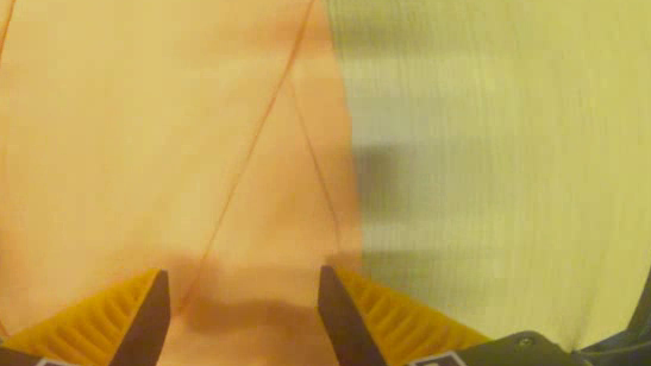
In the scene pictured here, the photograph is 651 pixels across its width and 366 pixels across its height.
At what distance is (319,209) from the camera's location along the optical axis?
0.17m

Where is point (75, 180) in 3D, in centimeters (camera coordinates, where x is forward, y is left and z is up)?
(16.5, 12.6, -0.3)

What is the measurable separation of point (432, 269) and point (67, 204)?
0.604ft

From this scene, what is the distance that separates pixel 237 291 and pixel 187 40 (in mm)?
138

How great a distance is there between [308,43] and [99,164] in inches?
4.87

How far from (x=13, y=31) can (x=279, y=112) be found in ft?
0.59

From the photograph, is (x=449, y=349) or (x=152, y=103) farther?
(x=152, y=103)

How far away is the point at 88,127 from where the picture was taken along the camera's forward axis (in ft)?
0.54

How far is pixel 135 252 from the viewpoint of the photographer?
6.53 inches

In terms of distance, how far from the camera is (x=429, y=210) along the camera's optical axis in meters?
0.17

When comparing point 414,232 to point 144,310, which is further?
point 414,232

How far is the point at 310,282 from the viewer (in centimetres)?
16.7

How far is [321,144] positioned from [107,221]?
4.43 inches

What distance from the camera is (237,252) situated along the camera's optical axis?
165 mm

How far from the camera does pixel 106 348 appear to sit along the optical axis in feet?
0.28

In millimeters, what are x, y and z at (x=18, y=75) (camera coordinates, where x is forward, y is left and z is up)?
(161, 177, 65)

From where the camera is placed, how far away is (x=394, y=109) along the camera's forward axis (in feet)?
0.55

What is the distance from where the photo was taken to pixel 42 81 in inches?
6.39

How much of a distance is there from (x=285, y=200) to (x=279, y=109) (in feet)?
0.15

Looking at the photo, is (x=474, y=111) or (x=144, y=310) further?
(x=474, y=111)

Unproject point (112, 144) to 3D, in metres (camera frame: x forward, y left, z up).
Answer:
(0.165, 0.104, 0.019)
